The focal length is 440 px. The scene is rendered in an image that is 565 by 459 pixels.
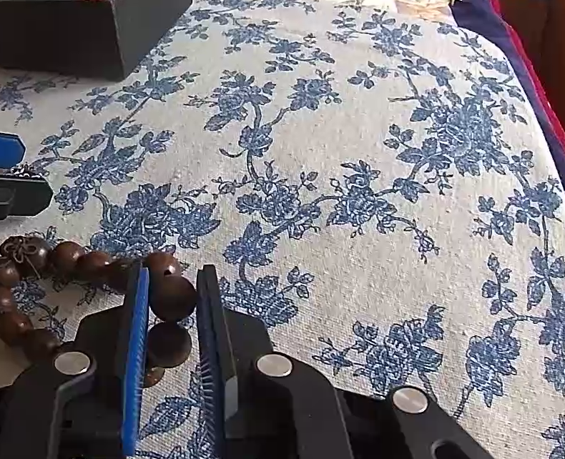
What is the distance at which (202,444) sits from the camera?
12.8 cm

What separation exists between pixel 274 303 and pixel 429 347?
0.204 feet

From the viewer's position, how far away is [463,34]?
1.076 ft

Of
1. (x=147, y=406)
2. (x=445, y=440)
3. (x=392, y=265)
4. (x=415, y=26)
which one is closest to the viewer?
(x=445, y=440)

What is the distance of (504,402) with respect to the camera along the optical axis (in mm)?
143

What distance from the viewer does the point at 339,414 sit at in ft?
0.231

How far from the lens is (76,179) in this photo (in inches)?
7.63

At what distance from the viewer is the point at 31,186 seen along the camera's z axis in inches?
6.31

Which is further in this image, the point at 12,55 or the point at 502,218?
the point at 12,55

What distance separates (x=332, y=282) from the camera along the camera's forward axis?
0.173 m

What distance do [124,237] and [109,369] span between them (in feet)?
0.359

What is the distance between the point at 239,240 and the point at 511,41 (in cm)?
110.8

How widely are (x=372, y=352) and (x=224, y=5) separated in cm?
29.7

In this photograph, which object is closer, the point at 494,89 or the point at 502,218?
the point at 502,218

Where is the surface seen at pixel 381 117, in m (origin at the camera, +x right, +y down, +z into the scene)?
(0.058, -0.061, 0.242)

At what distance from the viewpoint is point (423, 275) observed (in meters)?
0.178

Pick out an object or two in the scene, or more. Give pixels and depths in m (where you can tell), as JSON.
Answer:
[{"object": "brown wooden bead bracelet", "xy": [6, 302]}, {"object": "black box", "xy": [61, 46], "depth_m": 0.232}]

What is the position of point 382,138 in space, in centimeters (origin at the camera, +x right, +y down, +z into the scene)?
(5.5, -4.7, 23.0)
